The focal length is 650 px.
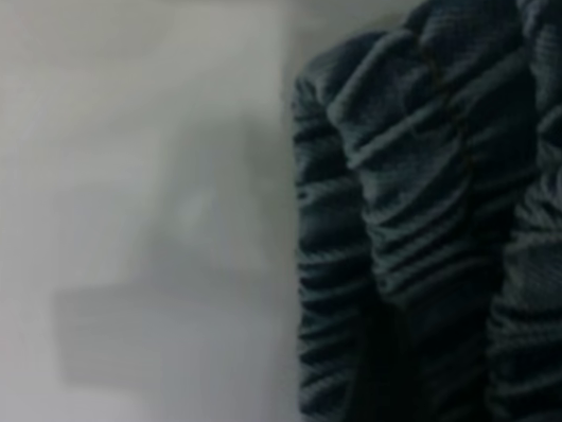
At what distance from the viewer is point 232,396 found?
14.1 centimetres

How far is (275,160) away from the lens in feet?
0.41

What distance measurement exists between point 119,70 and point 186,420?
2.96 inches

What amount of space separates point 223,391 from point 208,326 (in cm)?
1.6

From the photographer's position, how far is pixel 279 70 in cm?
12.1

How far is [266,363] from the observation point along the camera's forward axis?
138 mm

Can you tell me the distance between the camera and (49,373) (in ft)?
0.45

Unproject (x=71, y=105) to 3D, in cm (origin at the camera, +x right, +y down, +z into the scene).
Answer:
(-3.9, -2.0, 12.1)

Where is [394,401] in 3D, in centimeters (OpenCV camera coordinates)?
(1.6, 2.7, 9.2)

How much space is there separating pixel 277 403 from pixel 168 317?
3.0cm

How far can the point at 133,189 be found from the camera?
0.13 meters

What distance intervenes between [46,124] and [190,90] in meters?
0.03

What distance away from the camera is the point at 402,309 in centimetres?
12.2

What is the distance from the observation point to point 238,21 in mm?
118

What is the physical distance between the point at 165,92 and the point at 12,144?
0.03 metres

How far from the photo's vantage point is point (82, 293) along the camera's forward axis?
0.13 meters

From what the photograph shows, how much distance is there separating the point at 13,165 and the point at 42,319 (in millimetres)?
32

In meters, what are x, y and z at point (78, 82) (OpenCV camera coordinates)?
(-0.037, -0.024, 0.119)
